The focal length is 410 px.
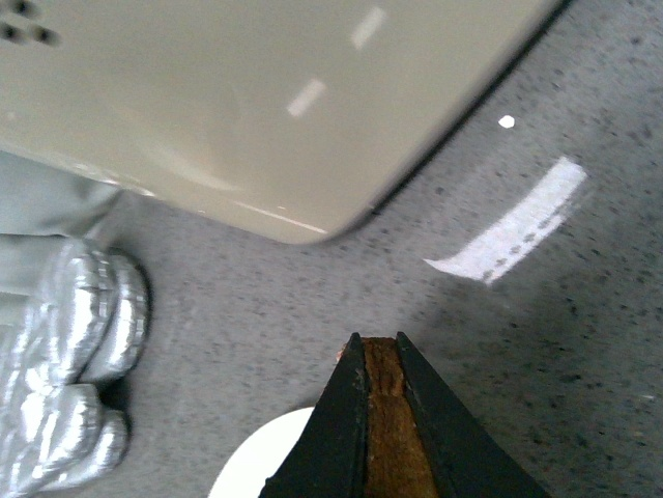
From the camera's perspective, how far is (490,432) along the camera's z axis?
147 millimetres

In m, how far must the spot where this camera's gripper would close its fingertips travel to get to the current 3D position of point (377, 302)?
0.09

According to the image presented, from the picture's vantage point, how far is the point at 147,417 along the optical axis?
0.913 ft

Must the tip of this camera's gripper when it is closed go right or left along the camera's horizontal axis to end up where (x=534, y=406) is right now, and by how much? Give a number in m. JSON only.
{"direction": "right", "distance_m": 0.061}

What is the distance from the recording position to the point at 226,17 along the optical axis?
0.315ft

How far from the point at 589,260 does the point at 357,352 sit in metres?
0.10

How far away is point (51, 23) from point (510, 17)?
139 millimetres

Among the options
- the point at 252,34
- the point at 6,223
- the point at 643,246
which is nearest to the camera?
the point at 252,34

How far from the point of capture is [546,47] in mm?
162

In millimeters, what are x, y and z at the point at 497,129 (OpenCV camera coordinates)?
(68, -51, 168)

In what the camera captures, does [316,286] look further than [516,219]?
Yes

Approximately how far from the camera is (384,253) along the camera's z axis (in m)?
0.19

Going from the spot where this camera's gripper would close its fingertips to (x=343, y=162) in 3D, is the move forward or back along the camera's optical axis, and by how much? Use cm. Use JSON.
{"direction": "forward", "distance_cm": 5.2}

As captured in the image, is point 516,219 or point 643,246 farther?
point 516,219

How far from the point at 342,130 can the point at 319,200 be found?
0.03 metres

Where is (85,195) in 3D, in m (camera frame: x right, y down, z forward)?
(-0.219, -0.052, 0.363)

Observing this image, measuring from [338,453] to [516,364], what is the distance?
0.347 ft

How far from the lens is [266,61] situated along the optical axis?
0.358 ft

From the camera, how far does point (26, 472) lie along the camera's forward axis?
0.29 m

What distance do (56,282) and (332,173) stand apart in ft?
0.85

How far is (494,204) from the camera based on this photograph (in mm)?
163

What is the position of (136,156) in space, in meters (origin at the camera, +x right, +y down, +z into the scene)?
(-0.054, -0.027, 0.113)

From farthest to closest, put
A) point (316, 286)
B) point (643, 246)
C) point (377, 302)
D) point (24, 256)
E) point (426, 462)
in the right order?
point (24, 256) > point (316, 286) > point (377, 302) > point (643, 246) > point (426, 462)

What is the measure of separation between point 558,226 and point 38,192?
378 millimetres

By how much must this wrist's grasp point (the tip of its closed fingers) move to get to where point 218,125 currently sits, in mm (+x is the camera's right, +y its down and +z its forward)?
(-40, -59, 16)

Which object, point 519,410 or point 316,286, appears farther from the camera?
point 316,286

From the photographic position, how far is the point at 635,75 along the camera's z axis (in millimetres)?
142
